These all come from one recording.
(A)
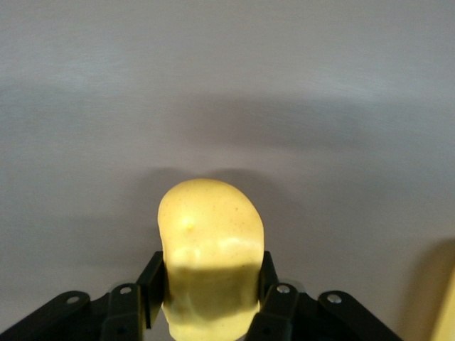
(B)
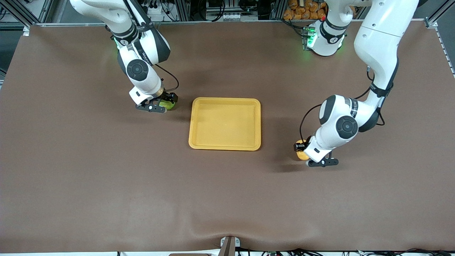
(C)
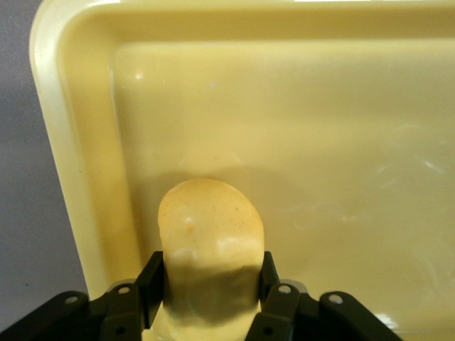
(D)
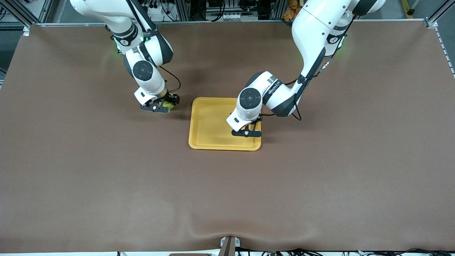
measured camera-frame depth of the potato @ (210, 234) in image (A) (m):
0.124
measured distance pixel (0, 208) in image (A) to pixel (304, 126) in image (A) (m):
0.185
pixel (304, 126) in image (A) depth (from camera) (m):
0.161
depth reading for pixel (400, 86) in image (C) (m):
0.155
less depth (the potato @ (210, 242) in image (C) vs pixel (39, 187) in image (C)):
potato @ (210, 242) in image (C)
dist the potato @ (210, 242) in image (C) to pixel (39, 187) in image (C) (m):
0.122
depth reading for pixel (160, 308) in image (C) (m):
0.142
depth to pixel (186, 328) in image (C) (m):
0.130
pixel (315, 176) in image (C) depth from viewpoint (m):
0.173
